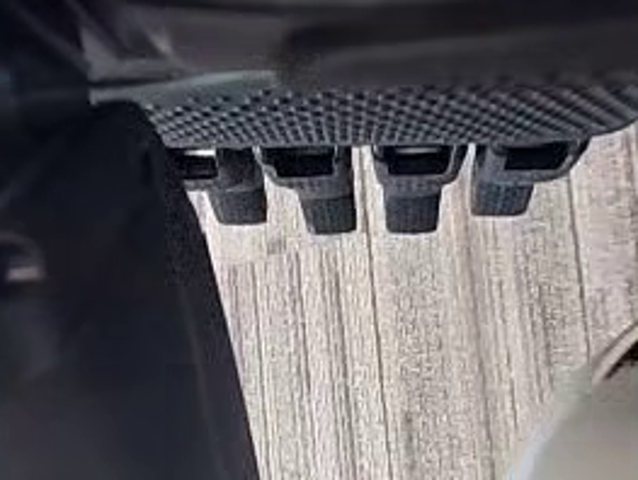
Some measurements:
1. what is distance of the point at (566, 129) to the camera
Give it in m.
0.088 meters
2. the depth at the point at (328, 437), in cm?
71.3 centimeters
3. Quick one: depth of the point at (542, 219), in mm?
644 millimeters
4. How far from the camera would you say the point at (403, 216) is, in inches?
6.0 inches
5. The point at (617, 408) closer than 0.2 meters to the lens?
Yes
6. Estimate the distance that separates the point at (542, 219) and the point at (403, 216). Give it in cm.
52.3 centimeters
